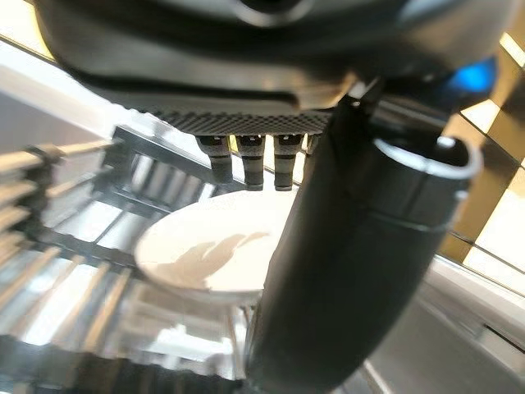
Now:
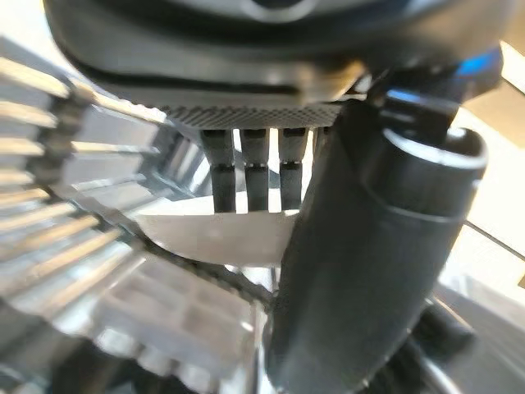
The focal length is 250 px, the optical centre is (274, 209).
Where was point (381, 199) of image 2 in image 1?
on the gripper
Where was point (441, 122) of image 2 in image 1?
on the gripper
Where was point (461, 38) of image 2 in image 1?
on the gripper
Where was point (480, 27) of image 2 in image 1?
on the gripper
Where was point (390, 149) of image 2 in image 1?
on the gripper
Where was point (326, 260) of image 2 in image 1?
on the gripper
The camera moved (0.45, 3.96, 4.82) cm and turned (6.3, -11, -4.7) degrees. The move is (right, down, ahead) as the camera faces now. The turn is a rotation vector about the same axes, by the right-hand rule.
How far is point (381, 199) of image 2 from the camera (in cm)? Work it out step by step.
Match in image 1: it moves with the camera, so can't triangulate
Depth by eye ≈ 5.0 cm
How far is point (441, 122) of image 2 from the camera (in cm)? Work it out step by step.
Match in image 1: it moves with the camera, so can't triangulate
Depth by eye ≈ 4.8 cm
